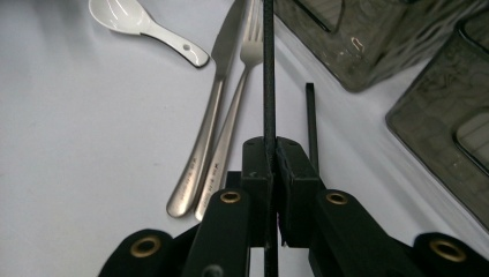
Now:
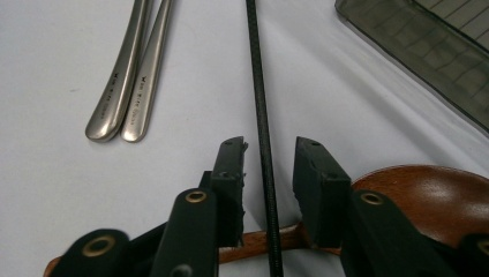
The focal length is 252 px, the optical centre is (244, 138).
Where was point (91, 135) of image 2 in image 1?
[171, 212]
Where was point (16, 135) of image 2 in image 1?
[110, 201]
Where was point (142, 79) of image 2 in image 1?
[215, 165]
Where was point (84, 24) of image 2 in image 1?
[167, 104]
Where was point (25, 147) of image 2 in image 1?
[117, 213]
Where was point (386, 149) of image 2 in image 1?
hidden
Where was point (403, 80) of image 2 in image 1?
[444, 197]
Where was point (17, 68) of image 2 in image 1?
[113, 138]
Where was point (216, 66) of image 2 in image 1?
hidden
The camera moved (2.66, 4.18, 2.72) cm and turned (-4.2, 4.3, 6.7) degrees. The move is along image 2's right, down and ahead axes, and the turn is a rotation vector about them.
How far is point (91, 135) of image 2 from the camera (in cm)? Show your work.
Same point in image 1: (171, 212)
Lens distortion: small
With the camera's turn undone = (171, 212) rotated by (4.2, -4.3, -6.7) degrees = (160, 203)
Disparity in x = 160 - 91 = 69 px
Pixels from centre = 160 - 244 = -84 px
Depth = (focal length * move right - pixels from centre * move ahead) / disparity = (252 * 2.66 - (-84) * 2.72) / 69 = (670.32 - (-228.48)) / 69 = 898.8 / 69 = 13.0 cm
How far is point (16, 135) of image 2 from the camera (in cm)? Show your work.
Same point in image 1: (110, 201)
Lens distortion: small
With the camera's turn undone = (110, 201) rotated by (4.2, -4.3, -6.7) degrees = (95, 201)
Disparity in x = 95 - 16 = 79 px
Pixels from centre = 95 - 244 = -149 px
Depth = (focal length * move right - pixels from centre * move ahead) / disparity = (252 * 2.66 - (-149) * 2.72) / 79 = (670.32 - (-405.28)) / 79 = 1075.6 / 79 = 13.6 cm
